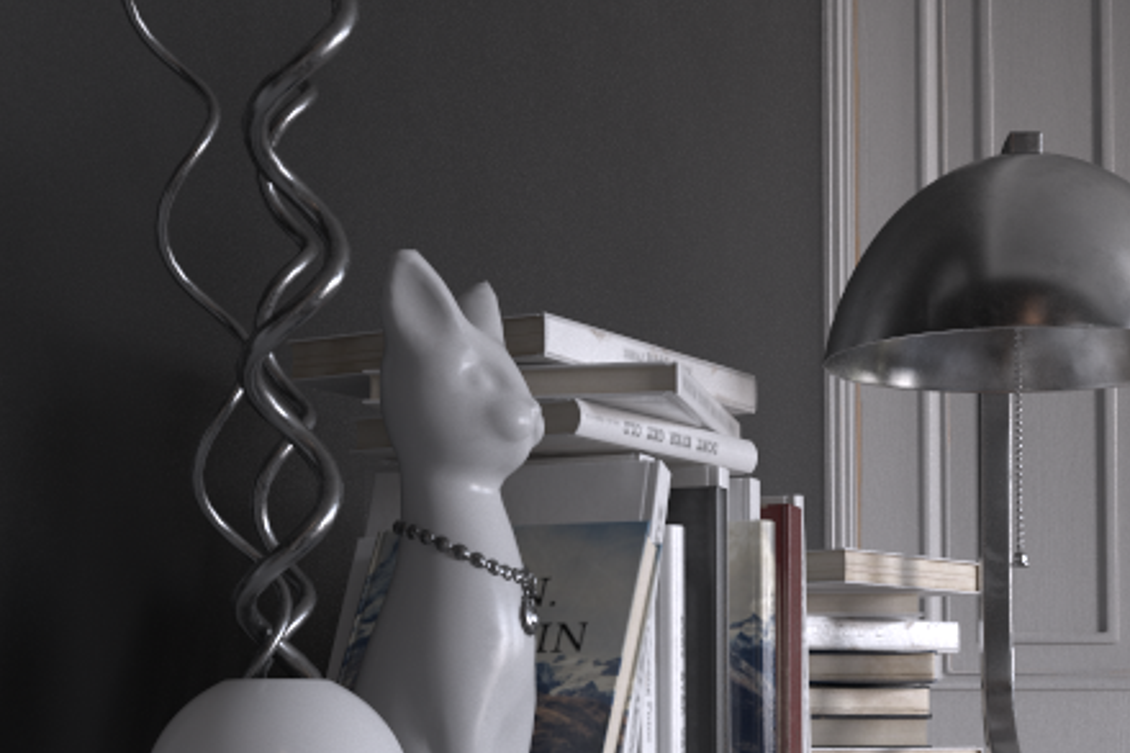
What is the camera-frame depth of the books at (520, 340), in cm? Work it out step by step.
Edge pixels: (290, 346), (754, 379)
Real size across the view: about 34.9 cm
Apparent size = sqrt((754 - 290)^2 + (379 - 346)^2) = 465 px
Focal length: about 2280 px
Depth = focal length * real size / apparent size = 2280 * 34.9 / 465 = 171.1 cm
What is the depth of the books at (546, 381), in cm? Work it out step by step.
Edge pixels: (361, 379), (720, 400)
Real size across the view: about 26.8 cm
Apparent size = sqrt((720 - 361)^2 + (400 - 379)^2) = 360 px
Depth = focal length * real size / apparent size = 2280 * 26.8 / 360 = 169.7 cm
